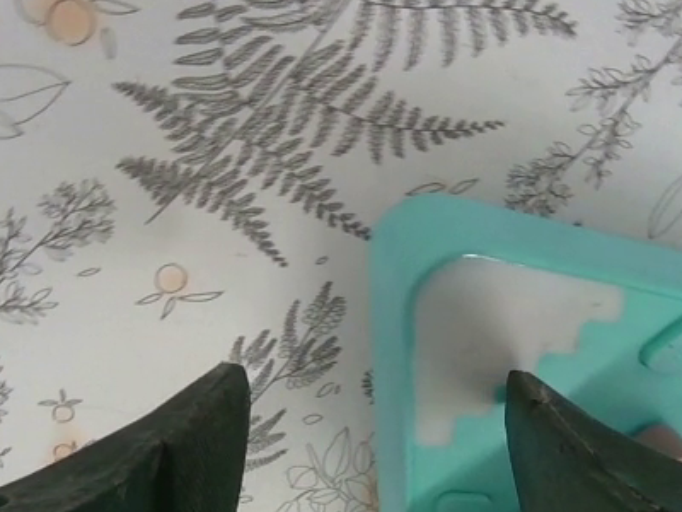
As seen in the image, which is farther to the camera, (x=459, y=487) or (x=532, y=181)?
(x=532, y=181)

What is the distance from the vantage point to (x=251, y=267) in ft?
0.602

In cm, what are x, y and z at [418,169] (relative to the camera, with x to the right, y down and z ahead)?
(2.1, -2.3, 17.9)

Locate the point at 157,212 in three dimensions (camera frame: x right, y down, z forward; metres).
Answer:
(-0.048, -0.011, 0.178)

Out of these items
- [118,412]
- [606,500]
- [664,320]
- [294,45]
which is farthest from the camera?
[118,412]

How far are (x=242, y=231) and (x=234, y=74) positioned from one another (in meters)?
0.040

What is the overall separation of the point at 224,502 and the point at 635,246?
11.7 cm

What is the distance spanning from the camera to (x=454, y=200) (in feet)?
0.518

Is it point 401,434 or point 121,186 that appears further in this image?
point 121,186

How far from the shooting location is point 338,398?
0.644ft

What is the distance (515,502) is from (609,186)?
0.292 ft

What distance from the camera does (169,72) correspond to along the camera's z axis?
0.169 metres

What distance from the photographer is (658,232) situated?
18.7 centimetres

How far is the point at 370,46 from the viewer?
0.169 meters

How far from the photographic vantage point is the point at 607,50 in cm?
17.3

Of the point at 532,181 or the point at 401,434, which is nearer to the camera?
the point at 401,434

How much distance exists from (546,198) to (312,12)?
0.078 m

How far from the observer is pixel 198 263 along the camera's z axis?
0.182 m

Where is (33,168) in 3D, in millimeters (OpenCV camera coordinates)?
(-78, -22, 173)

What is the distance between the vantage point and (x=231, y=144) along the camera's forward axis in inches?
6.85

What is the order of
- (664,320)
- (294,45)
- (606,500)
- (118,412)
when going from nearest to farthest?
(606,500), (664,320), (294,45), (118,412)

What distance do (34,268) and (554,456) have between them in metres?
0.142

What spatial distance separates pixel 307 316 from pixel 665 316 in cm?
9.3
